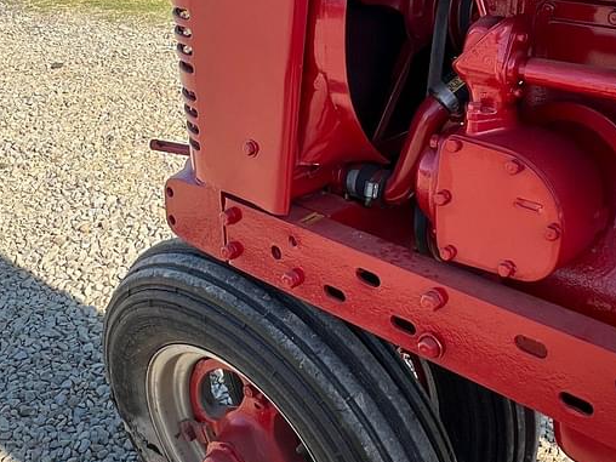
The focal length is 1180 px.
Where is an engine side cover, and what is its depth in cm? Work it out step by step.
Pixel: (512, 201)
Endpoints: (417, 187), (604, 214)
Apparent span = sqrt((604 - 417)^2 + (214 - 187)^2) = 189 px
True span ≈ 24.3 cm
Distance = focal length * true span / apparent span = 1180 * 24.3 / 189 = 151.7 cm
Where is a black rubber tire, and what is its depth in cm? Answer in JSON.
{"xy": [330, 423], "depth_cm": 171.2}
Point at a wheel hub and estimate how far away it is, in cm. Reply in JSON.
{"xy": [256, 451], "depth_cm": 191.2}
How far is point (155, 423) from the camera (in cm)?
206.5
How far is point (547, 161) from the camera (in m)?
1.490
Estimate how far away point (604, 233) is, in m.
1.576
